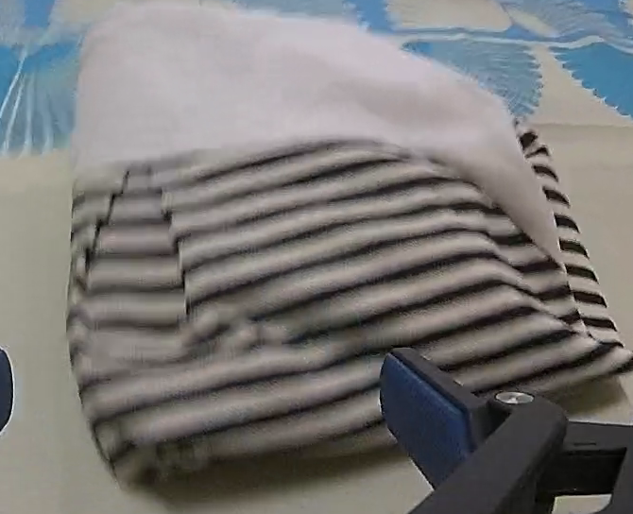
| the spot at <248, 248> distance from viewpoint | 305 millimetres |
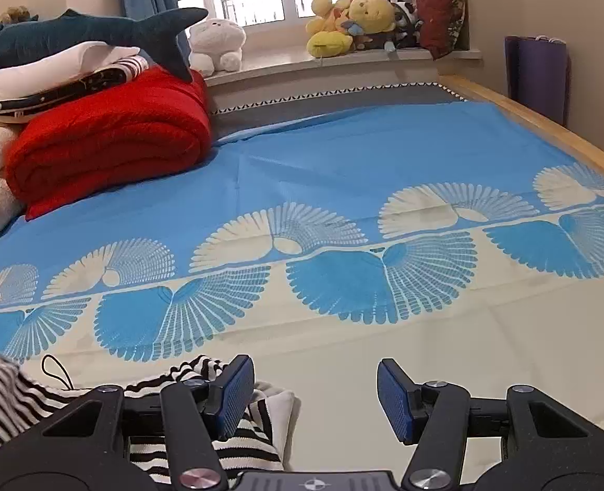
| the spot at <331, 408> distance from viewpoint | 348 millimetres |
